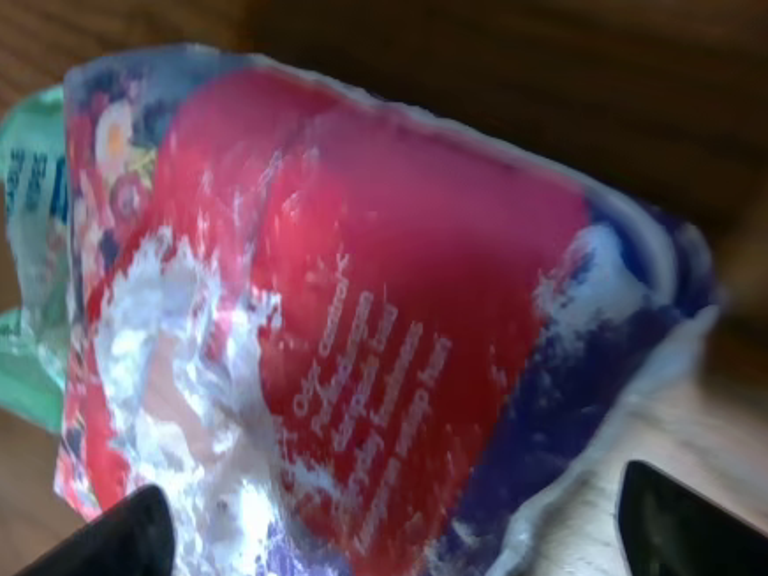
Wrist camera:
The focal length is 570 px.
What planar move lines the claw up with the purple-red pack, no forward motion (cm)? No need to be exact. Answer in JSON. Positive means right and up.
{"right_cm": 0, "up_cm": 4}
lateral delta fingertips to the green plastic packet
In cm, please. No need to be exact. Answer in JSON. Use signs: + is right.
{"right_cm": -12}
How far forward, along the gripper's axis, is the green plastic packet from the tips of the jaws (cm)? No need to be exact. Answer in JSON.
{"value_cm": 9}
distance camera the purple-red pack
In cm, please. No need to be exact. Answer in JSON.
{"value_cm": 8}
